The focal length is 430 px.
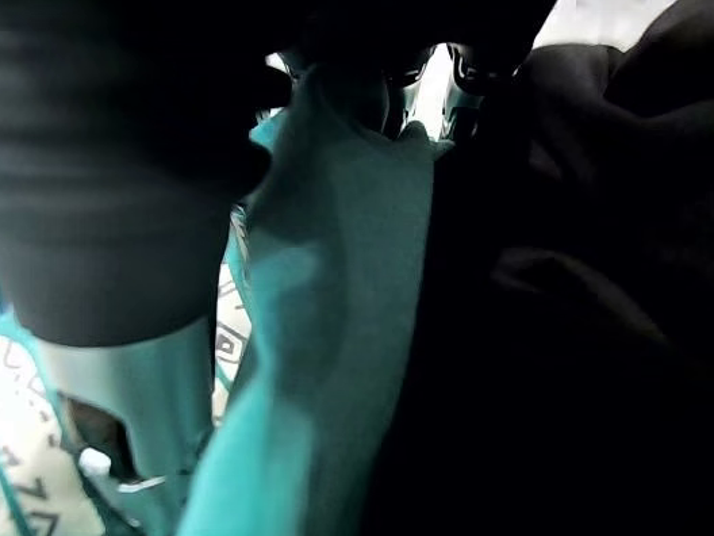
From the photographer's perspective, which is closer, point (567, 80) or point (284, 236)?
point (284, 236)

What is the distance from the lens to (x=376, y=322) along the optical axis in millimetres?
93

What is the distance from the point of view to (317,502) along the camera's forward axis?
8.0 cm

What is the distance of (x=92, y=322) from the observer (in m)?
0.073

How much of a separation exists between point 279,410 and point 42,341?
0.141ft

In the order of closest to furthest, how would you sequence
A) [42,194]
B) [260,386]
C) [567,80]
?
1. [42,194]
2. [260,386]
3. [567,80]

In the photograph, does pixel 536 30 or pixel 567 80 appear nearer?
pixel 536 30

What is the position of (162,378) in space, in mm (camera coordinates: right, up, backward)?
(-37, -21, -81)

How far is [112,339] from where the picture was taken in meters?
0.075

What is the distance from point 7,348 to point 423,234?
0.107m

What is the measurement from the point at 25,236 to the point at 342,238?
57 mm

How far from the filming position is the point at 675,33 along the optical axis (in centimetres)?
14.2

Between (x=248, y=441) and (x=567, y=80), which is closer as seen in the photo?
(x=248, y=441)

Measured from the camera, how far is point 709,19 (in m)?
0.138

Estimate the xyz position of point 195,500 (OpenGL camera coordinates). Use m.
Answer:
(-0.030, -0.044, -0.079)

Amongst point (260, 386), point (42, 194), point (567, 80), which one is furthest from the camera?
point (567, 80)

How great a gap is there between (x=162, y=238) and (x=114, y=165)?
1.3 centimetres

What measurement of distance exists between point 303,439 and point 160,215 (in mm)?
48

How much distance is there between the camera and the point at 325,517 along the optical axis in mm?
80

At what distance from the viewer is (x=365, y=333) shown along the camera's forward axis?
9.2cm

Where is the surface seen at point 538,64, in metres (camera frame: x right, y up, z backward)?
(0.059, 0.066, -0.142)

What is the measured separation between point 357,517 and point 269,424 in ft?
0.095

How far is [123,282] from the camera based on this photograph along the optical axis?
0.069 m
